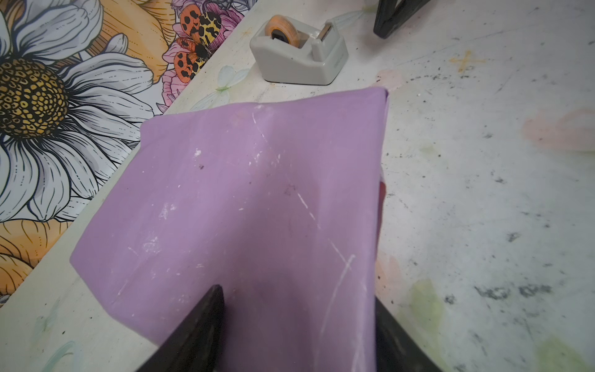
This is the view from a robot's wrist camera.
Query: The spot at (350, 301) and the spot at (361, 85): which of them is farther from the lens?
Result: The spot at (361, 85).
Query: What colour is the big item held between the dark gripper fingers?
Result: Light purple
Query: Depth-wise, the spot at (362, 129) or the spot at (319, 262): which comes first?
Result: The spot at (319, 262).
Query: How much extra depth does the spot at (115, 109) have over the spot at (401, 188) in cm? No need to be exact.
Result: 21 centimetres.
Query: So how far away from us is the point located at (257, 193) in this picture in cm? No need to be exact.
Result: 11 centimetres.
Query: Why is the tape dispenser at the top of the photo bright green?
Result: The tape dispenser isn't bright green; its body is a pale grey or off-white.
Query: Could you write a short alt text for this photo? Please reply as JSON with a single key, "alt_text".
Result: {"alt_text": "A gripper at a scuffed sheet-like item on a worn, pale surface, with a tape dispenser and a floral print in the background."}
